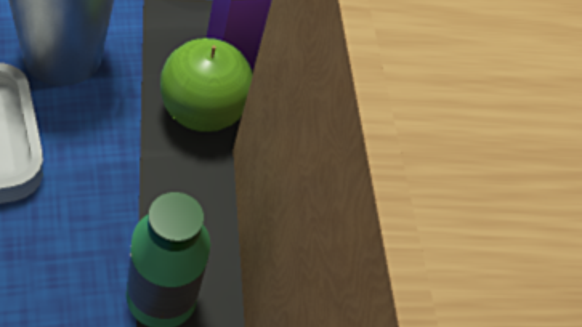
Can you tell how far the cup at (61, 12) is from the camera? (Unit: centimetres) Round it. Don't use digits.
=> Fifty-four centimetres.
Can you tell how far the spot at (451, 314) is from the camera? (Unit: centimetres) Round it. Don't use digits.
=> Twenty-seven centimetres.
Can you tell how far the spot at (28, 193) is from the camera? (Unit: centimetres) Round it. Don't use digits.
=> Fifty-five centimetres.
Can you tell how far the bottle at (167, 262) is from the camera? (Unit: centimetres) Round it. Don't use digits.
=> Forty-six centimetres.
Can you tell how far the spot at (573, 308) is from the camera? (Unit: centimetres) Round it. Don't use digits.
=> Twenty-nine centimetres.
